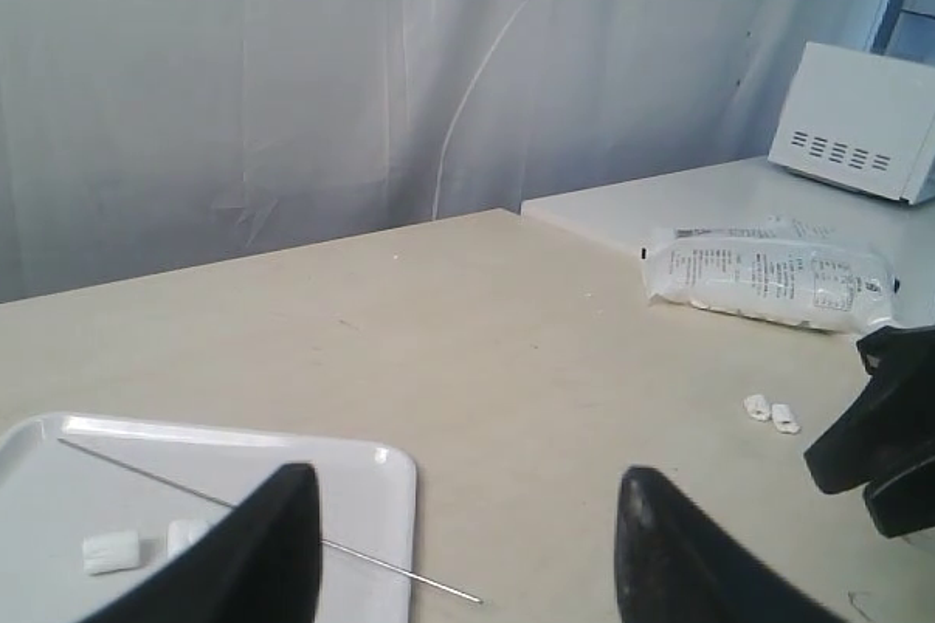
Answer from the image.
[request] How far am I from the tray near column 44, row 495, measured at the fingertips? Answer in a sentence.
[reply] From the end effector fingertips to the tray near column 44, row 495 it is 419 mm.
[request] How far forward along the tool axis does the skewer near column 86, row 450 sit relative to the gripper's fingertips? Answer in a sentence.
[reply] The remaining forward travel before the fingers are even with the skewer near column 86, row 450 is 330 mm.
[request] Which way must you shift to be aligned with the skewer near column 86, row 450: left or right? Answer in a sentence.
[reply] From the hand's current position, the skewer near column 86, row 450 is to the left.
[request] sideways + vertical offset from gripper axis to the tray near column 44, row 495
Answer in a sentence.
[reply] The sideways and vertical offset from the gripper's axis to the tray near column 44, row 495 is 247 mm to the left and 185 mm down.
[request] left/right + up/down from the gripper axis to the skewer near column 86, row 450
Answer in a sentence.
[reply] Aligning the claw with the skewer near column 86, row 450 in gripper coordinates takes 244 mm to the left and 183 mm down.
